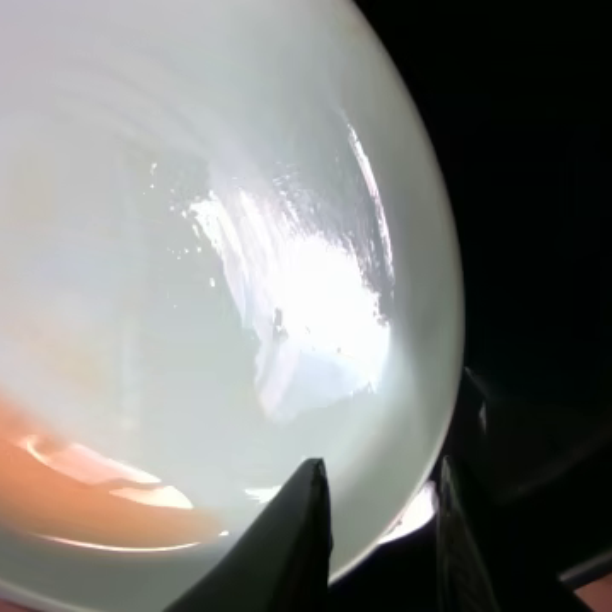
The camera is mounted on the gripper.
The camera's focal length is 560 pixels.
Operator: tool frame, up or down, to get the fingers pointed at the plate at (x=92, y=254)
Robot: up
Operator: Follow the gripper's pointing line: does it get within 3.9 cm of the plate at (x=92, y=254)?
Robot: no
